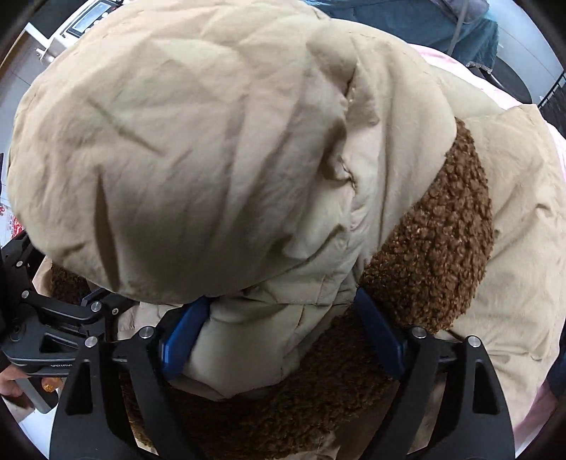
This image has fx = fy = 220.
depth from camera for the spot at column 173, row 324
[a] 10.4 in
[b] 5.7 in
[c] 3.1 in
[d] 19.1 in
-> c
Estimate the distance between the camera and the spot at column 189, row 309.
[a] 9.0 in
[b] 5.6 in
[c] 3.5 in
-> c
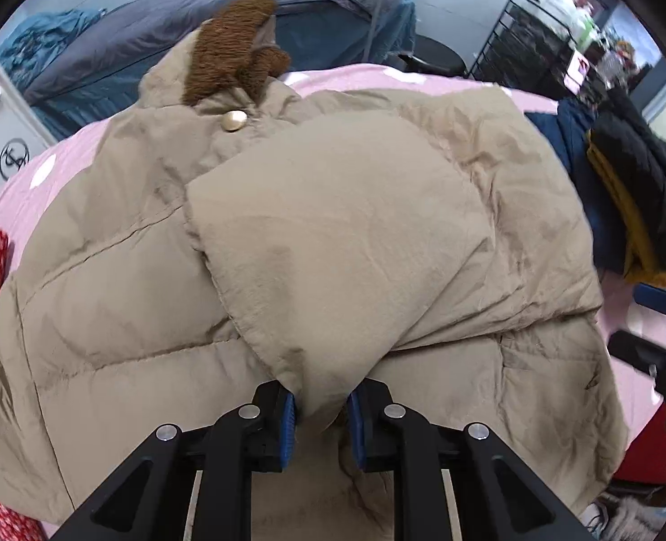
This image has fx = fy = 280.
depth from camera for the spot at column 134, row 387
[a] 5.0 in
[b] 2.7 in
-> a
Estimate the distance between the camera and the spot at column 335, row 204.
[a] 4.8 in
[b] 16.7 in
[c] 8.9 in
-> a
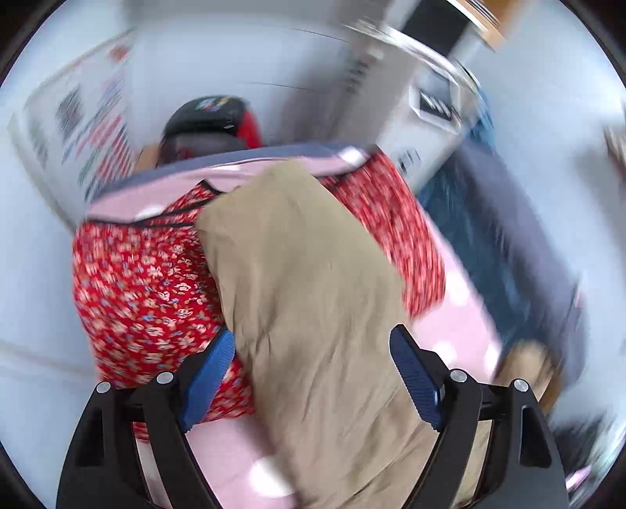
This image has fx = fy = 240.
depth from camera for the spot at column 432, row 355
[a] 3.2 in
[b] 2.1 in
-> a
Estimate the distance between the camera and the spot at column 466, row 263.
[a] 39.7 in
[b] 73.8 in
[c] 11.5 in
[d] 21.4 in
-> a
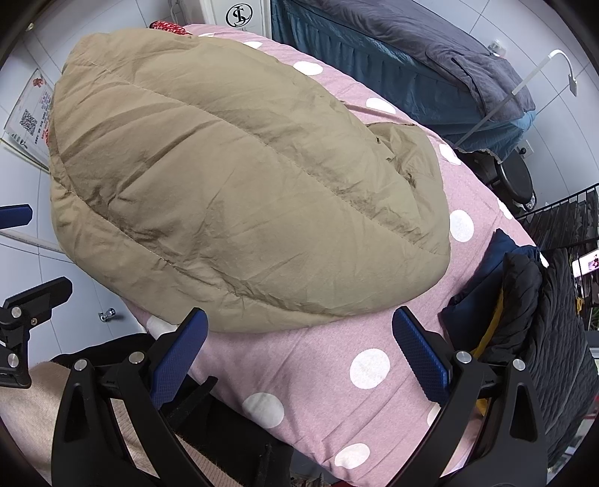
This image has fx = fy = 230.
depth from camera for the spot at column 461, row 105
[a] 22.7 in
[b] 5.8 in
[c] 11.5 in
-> a
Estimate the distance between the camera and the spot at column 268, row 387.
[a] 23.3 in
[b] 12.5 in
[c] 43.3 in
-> b
